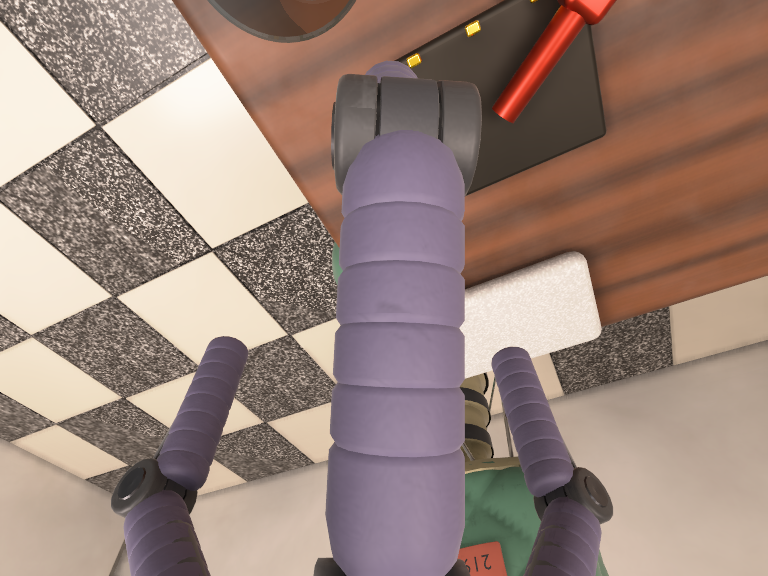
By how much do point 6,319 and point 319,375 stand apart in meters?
1.064

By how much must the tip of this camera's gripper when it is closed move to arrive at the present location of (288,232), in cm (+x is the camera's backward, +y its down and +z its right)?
(-105.5, -15.9, -27.1)

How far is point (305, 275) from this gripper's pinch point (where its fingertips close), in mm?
1179

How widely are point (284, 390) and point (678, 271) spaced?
4.957 feet

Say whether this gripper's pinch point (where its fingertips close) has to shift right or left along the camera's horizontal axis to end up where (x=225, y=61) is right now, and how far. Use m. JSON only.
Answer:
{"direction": "left", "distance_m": 0.091}

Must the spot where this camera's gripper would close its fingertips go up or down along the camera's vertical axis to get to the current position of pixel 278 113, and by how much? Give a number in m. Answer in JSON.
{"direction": "up", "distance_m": 0.111}

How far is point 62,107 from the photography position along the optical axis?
3.165 ft

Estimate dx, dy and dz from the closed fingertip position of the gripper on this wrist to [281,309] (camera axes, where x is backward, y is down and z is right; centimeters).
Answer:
(-124.2, 7.1, -33.7)

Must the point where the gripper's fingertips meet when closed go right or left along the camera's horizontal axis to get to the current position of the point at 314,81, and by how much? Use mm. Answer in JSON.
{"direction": "left", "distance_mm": 40}

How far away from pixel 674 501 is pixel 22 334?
7.275 ft

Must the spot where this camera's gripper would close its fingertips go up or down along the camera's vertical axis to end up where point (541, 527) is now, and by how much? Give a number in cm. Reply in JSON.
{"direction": "down", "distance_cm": 6.0}

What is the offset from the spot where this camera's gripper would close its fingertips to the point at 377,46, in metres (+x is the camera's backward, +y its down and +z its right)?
(-0.108, -0.140, -0.001)

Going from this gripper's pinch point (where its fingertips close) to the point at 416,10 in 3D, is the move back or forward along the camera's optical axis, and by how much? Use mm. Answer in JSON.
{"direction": "forward", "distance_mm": 98}

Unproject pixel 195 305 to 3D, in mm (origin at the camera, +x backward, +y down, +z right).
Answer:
(-1358, 57, -617)

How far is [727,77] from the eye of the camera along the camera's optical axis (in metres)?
0.252

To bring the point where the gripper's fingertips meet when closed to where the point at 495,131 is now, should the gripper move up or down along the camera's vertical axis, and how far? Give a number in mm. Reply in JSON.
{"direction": "up", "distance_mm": 99}

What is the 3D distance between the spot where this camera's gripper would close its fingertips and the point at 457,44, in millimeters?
175

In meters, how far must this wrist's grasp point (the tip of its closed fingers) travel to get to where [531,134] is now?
0.192

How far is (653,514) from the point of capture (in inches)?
50.91

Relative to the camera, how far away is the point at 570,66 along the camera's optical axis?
0.787 ft
